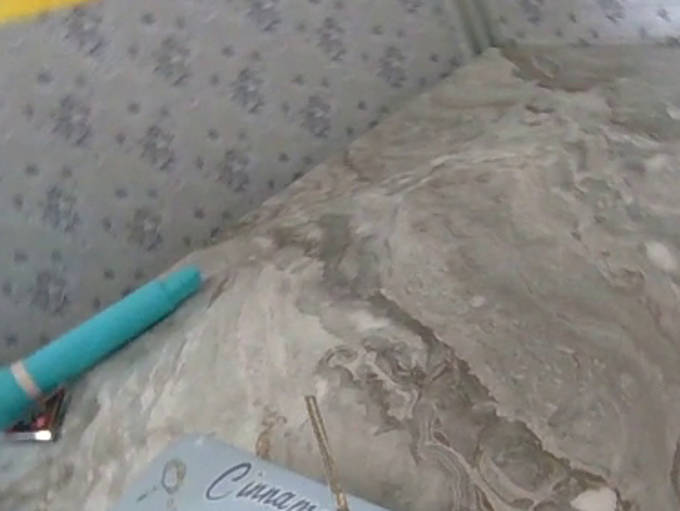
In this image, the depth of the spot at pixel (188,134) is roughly 30 inches.
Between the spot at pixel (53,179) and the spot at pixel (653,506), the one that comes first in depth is the spot at pixel (653,506).
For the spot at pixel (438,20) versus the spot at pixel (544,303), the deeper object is the spot at pixel (438,20).
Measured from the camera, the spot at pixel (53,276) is 28 inches away.
